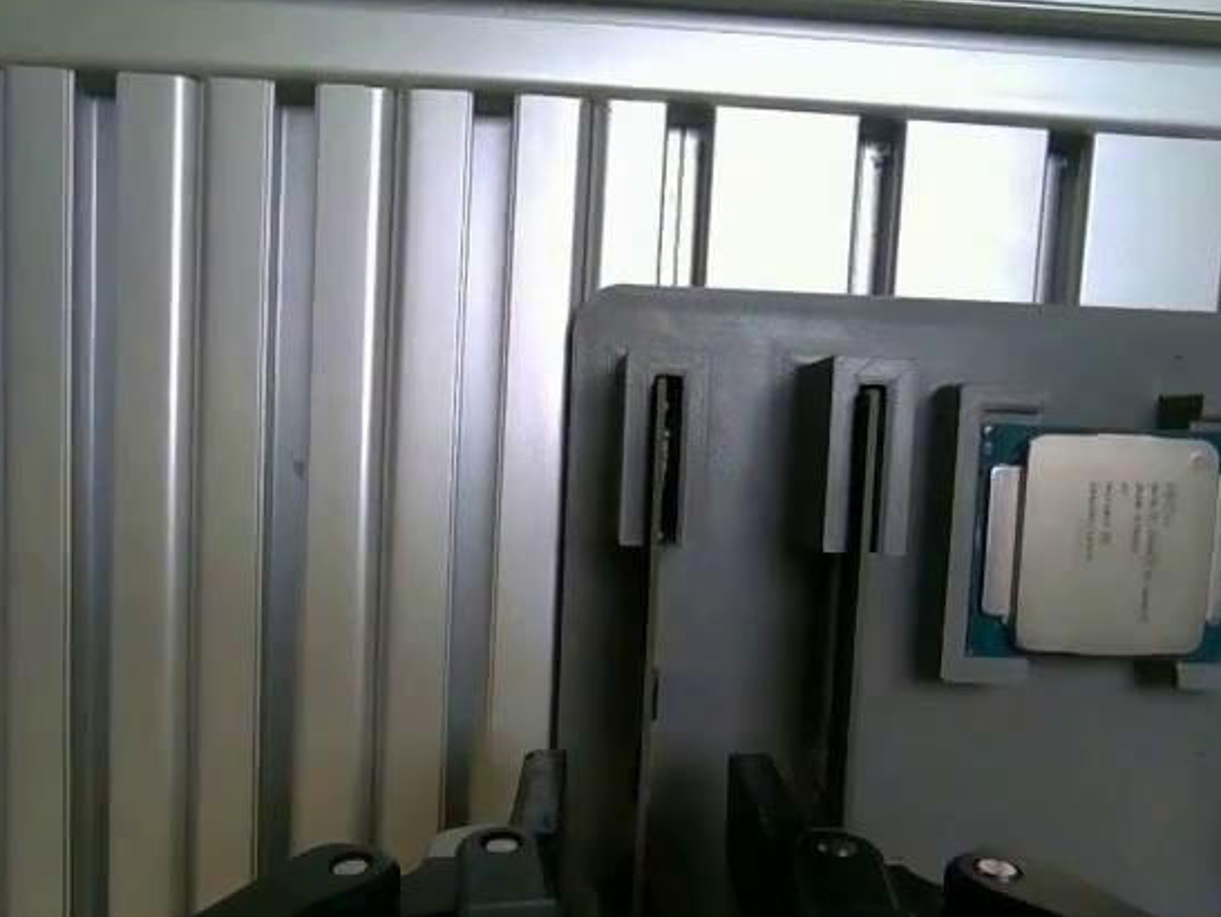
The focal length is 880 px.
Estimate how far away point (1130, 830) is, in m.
0.18
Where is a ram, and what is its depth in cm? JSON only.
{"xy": [651, 654], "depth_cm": 17.0}
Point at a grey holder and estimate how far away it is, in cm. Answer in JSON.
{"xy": [736, 654], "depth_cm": 18.0}
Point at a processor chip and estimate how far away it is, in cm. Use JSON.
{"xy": [1105, 542], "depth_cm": 16.5}
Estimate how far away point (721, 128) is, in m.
0.18
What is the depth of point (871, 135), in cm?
18.3
